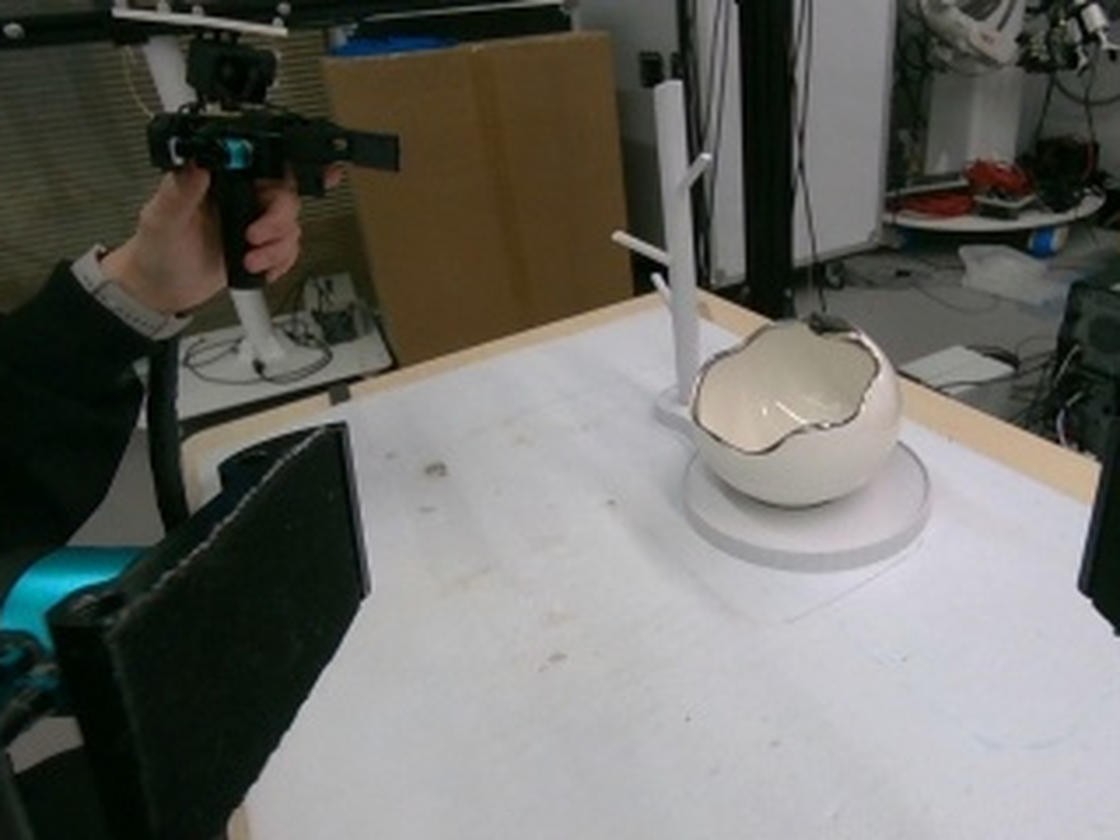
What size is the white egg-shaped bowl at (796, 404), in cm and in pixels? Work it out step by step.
Physical size ≈ 13.0 cm
Opposite edges: (691, 411), (897, 411)
Size in pixels = 897 − 691 = 206 px
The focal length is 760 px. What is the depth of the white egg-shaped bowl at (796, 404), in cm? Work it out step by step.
Distance from the camera = focal length × physical size / size in pixels = 760 × 13.0 / 206 = 48.0 cm
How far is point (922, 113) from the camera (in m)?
3.073
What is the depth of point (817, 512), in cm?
48.5
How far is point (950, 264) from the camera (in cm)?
275.7
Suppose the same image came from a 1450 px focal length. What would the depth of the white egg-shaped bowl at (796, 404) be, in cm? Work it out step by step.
Distance from the camera = focal length × physical size / size in pixels = 1450 × 13.0 / 206 = 91.5 cm
